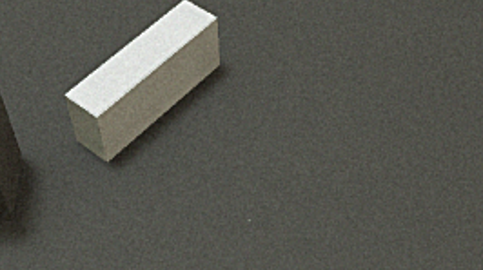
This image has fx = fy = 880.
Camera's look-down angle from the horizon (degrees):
51
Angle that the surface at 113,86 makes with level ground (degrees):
1
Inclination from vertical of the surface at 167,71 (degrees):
1
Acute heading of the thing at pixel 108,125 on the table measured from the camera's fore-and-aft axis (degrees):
42
